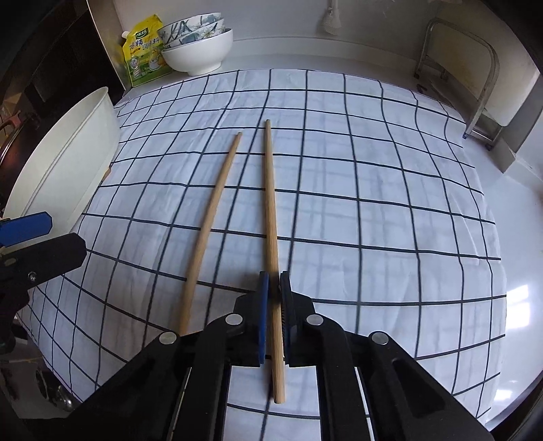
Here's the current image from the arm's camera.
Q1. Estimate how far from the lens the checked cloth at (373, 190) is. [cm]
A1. 15.0 centimeters

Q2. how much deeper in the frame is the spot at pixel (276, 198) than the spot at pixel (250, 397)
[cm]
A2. 5.7 centimeters

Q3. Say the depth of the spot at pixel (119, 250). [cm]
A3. 14.3 centimeters

